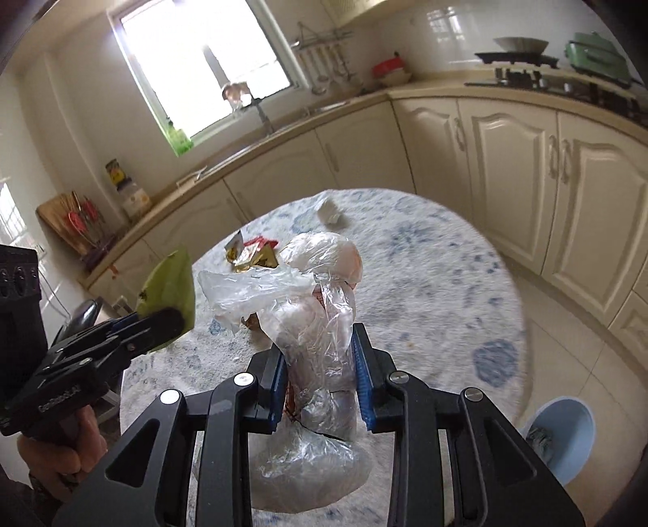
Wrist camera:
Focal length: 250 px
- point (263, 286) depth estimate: 12.2 cm.
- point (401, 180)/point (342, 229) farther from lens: Point (401, 180).
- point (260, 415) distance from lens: 6.7 cm.
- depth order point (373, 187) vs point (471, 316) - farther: Point (373, 187).
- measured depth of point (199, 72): 109.1 cm.
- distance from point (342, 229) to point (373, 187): 91.6 cm.
